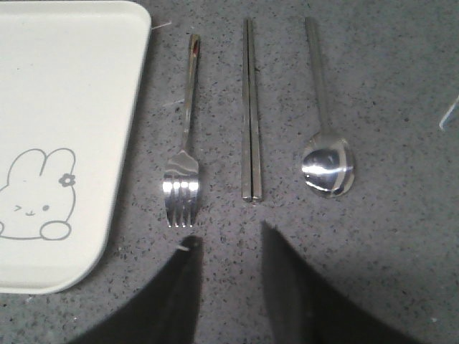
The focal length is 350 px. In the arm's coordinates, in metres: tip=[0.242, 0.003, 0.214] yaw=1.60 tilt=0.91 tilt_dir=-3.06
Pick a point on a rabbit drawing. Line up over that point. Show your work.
Rabbit drawing: at (37, 196)
Spot straight below the gripper: (248, 313)
Offset right in the picture ≈ -0.144 m
Offset up in the picture ≈ 0.079 m
Picture right, in the arm's axes = (cos(yaw), sin(yaw)) = (cos(1.60), sin(1.60)) = (-0.029, 1.000)
Picture up, in the arm's axes = (-sin(yaw), cos(yaw)) = (-1.000, -0.029)
Move = offset right × picture right + offset up × picture up = -0.144 × (-0.029, 1.000) + 0.079 × (-1.000, -0.029) = (-0.075, -0.146) m
New position = tip + move = (0.242, 0.003) + (-0.075, -0.146) = (0.167, -0.143) m
Length of the move = √((-0.075)² + (-0.146)²) = 0.164 m
Lined up already (within 0.02 m)? 0.164 ≥ 0.02, so no
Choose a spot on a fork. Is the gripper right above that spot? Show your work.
Fork: at (181, 183)
Spot straight below the gripper: (248, 313)
Offset right in the picture ≈ -0.043 m
Offset up in the picture ≈ 0.084 m
Picture right, in the arm's axes = (cos(yaw), sin(yaw)) = (cos(1.60), sin(1.60)) = (-0.029, 1.000)
Picture up, in the arm's axes = (-sin(yaw), cos(yaw)) = (-1.000, -0.029)
Move = offset right × picture right + offset up × picture up = -0.043 × (-0.029, 1.000) + 0.084 × (-1.000, -0.029) = (-0.083, -0.045) m
New position = tip + move = (0.242, 0.003) + (-0.083, -0.045) = (0.159, -0.042) m
Length of the move = √((-0.083)² + (-0.045)²) = 0.094 m
Lined up (within 0.02 m)? 0.094 ≥ 0.02, so no
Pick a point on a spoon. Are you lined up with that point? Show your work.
Spoon: at (327, 166)
Spot straight below the gripper: (248, 313)
Offset right in the picture ≈ 0.061 m
Offset up in the picture ≈ 0.096 m
Picture right, in the arm's axes = (cos(yaw), sin(yaw)) = (cos(1.60), sin(1.60)) = (-0.029, 1.000)
Picture up, in the arm's axes = (-sin(yaw), cos(yaw)) = (-1.000, -0.029)
Move = offset right × picture right + offset up × picture up = 0.061 × (-0.029, 1.000) + 0.096 × (-1.000, -0.029) = (-0.098, 0.058) m
New position = tip + move = (0.242, 0.003) + (-0.098, 0.058) = (0.144, 0.061) m
Length of the move = √((-0.098)² + 0.058²) = 0.114 m
Lined up (within 0.02 m)? 0.114 ≥ 0.02, so no
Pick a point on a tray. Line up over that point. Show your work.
Tray: at (72, 55)
Spot straight below the gripper: (248, 313)
Offset right in the picture ≈ -0.148 m
Offset up in the picture ≈ 0.218 m
Picture right, in the arm's axes = (cos(yaw), sin(yaw)) = (cos(1.60), sin(1.60)) = (-0.029, 1.000)
Picture up, in the arm's axes = (-sin(yaw), cos(yaw)) = (-1.000, -0.029)
Move = offset right × picture right + offset up × picture up = -0.148 × (-0.029, 1.000) + 0.218 × (-1.000, -0.029) = (-0.214, -0.154) m
New position = tip + move = (0.242, 0.003) + (-0.214, -0.154) = (0.028, -0.151) m
Length of the move = √((-0.214)² + (-0.154)²) = 0.264 m
Lined up already (within 0.02 m)? 0.264 ≥ 0.02, so no
